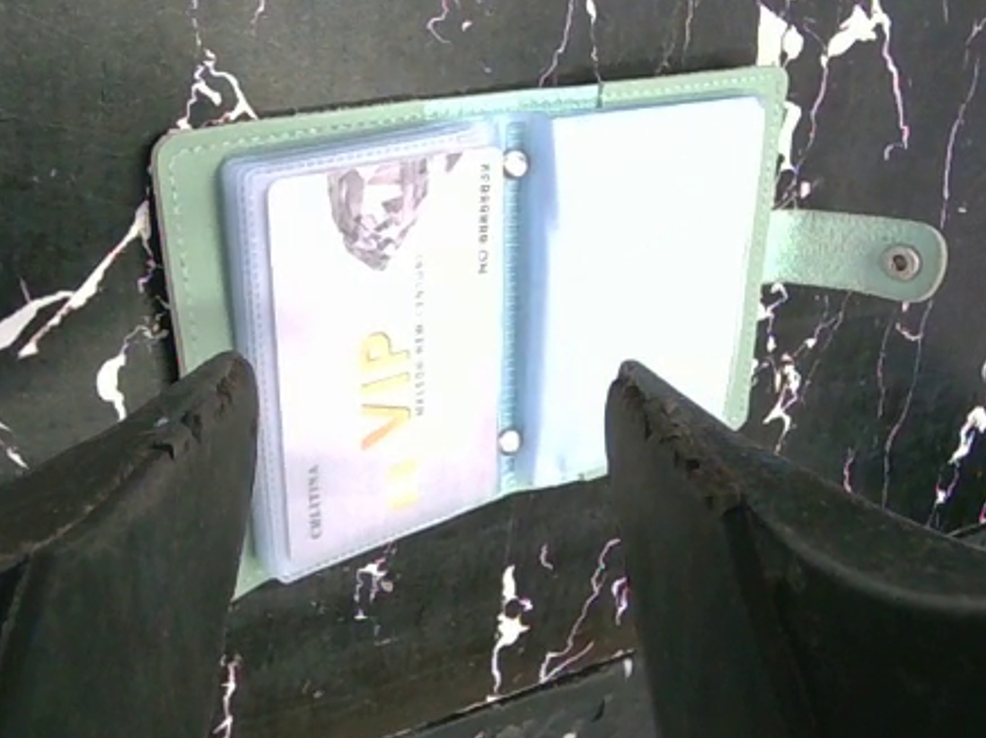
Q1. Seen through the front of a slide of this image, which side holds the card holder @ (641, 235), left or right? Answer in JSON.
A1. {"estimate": "right"}

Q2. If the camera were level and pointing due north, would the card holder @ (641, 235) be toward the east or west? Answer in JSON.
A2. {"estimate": "east"}

